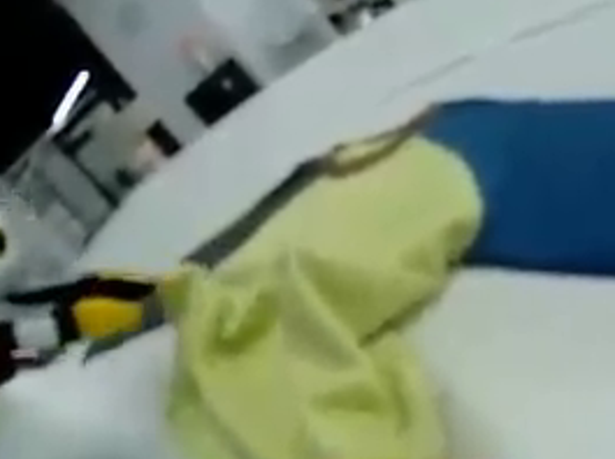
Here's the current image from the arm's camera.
The depth of pixel (156, 355) is 446 mm.
The camera sees pixel (386, 395) at a depth of 178 mm.
The Euclidean distance from pixel (521, 140) to pixel (247, 17) measures 2926 mm.
From the lens, pixel (247, 17) is about 2862 mm away.
The z-distance from the camera to pixel (613, 272) is 170 mm.
